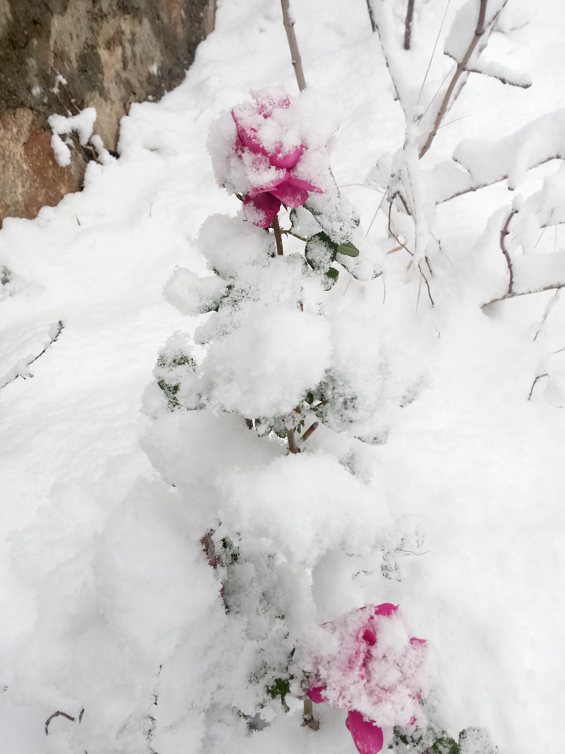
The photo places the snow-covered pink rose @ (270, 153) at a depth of 0.33m.
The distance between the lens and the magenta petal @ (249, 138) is 0.33m.
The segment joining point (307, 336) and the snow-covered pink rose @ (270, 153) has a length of 0.11m.
